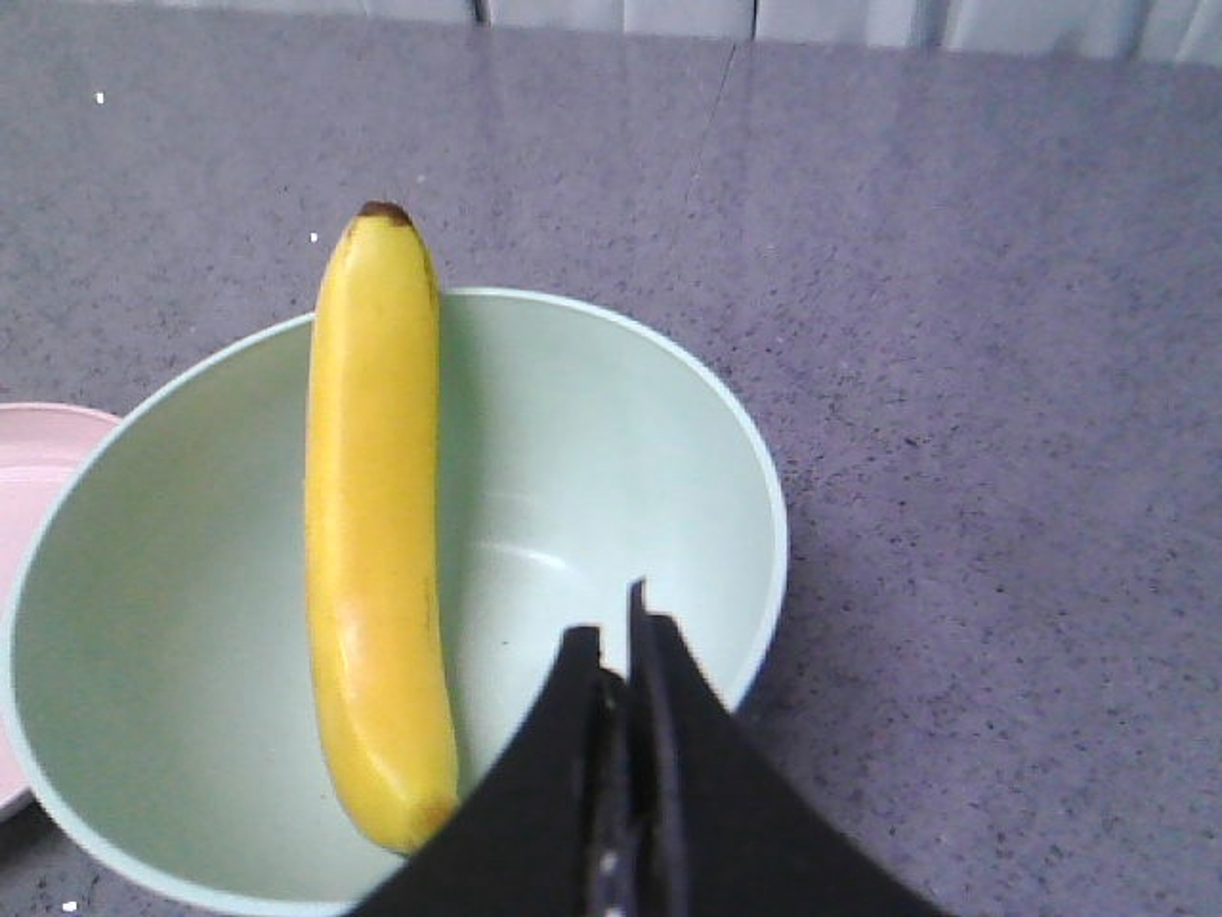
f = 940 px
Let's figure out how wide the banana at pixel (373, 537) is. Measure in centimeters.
3.9 centimeters.
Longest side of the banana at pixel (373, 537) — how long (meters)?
0.182 meters.
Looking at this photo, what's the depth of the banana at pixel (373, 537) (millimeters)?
282 millimeters.
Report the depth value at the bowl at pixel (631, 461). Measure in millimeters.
319 millimeters.
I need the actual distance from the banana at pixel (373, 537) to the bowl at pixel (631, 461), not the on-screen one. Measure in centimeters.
8.9 centimeters.
